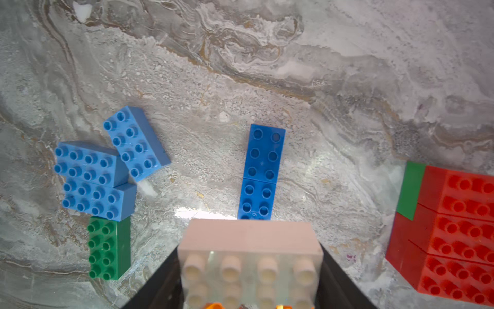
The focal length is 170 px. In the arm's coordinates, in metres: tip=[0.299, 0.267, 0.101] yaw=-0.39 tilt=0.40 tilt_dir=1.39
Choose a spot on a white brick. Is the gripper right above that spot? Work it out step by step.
White brick: at (249, 257)
Going straight down, the gripper lands at: (248, 250)
Offset right in the image ≈ 0.003 m
Offset up in the image ≈ 0.014 m (as if seen from straight overhead; perspective puts the point's pixel below the landing spot)
Image right, in the arm's axes = (cos(yaw), sin(yaw)) = (cos(-0.39), sin(-0.39)) = (0.925, -0.380)
Image up, in the arm's axes = (-sin(yaw), cos(yaw)) = (0.380, 0.925)
Move = offset right * image right + offset up * image up = 0.003 * (0.925, -0.380) + 0.014 * (0.380, 0.925) = (0.008, 0.012) m
Target = tip + move = (0.299, 0.267) + (0.008, 0.012) = (0.307, 0.279) m
Length of the move = sqrt(0.008^2 + 0.012^2) = 0.014 m
Lined up (within 0.02 m)? 0.014 < 0.02, so yes
